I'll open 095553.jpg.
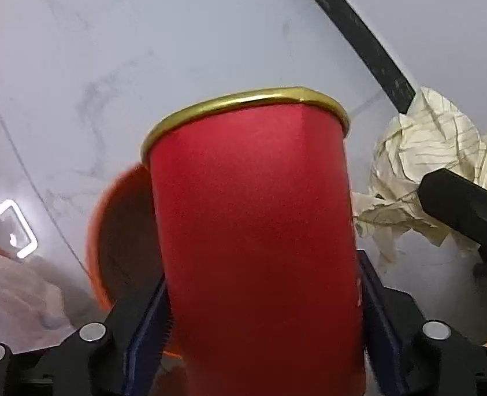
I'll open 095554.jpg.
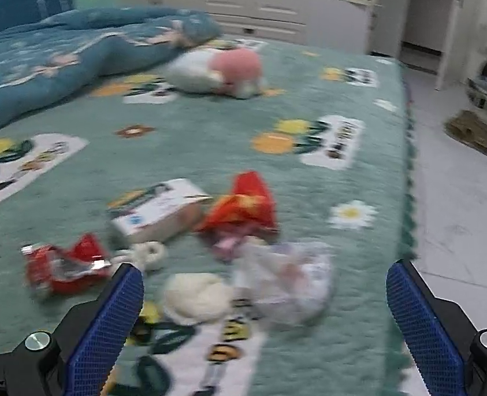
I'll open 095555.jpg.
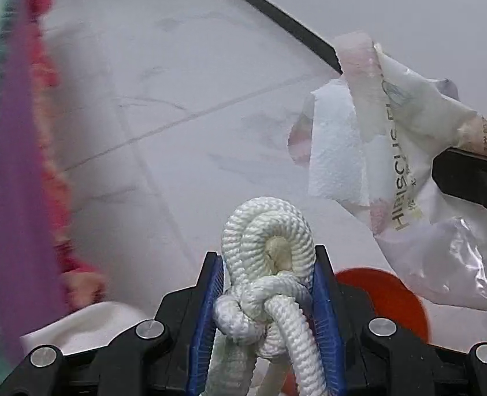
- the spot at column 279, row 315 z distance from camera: 9.1 centimetres
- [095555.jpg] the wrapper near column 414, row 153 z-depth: 11.4 centimetres
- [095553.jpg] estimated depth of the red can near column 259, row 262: 8.2 centimetres
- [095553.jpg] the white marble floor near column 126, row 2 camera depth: 63.8 centimetres
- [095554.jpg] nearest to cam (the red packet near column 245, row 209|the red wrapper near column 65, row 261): the red wrapper
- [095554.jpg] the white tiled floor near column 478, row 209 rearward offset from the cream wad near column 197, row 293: 104.5 centimetres
